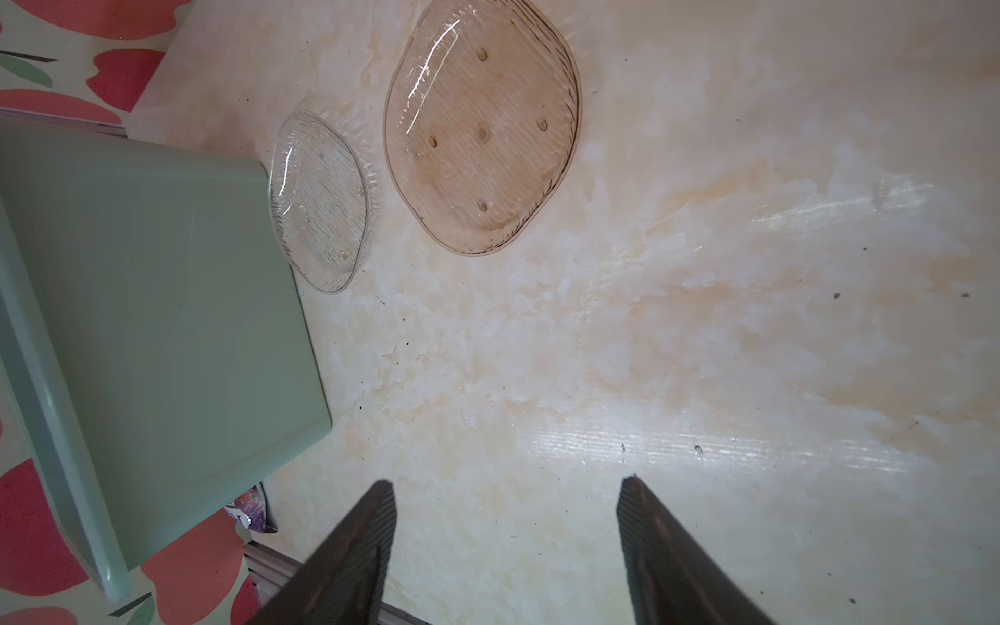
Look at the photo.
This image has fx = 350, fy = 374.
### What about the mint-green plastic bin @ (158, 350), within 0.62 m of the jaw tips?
yes

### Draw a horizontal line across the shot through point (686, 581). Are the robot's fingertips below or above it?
The robot's fingertips appear above point (686, 581) in the shot.

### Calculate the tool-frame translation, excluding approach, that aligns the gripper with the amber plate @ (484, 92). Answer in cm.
Go 1.1 cm to the left and 9.7 cm up.

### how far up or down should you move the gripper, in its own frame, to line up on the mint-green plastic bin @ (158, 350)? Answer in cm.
You'd move 7.8 cm down.

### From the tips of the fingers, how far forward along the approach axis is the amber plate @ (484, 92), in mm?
Roughly 210 mm ahead of the tips.

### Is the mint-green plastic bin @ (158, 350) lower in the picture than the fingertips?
No.

